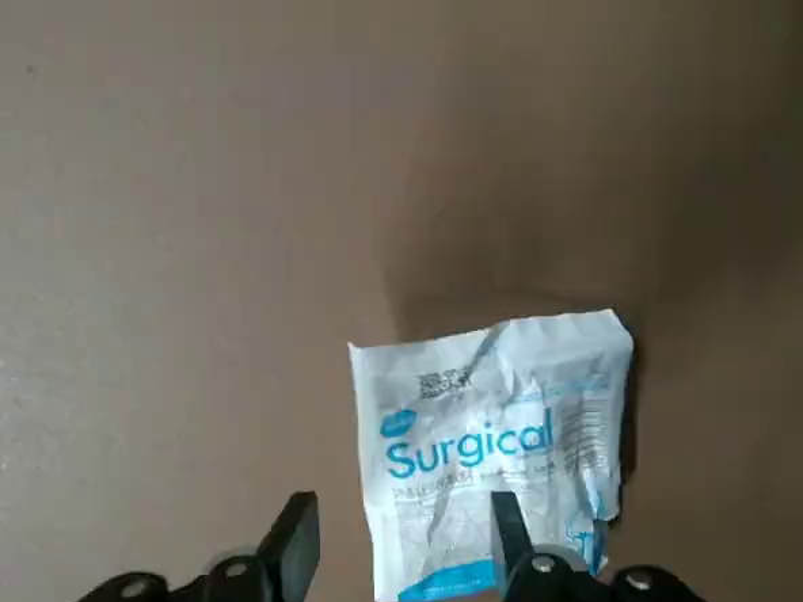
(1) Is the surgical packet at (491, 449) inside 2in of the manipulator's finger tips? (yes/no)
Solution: Yes
